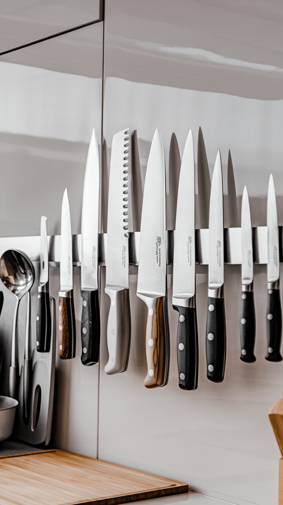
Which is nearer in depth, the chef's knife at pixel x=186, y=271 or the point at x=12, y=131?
the chef's knife at pixel x=186, y=271

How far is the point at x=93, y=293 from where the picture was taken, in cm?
~117.7 centimeters

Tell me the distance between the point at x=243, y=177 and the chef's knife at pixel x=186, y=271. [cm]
~13.9 centimeters

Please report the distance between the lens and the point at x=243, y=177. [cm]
~106.0 centimeters

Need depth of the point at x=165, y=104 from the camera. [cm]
~115.5 centimeters

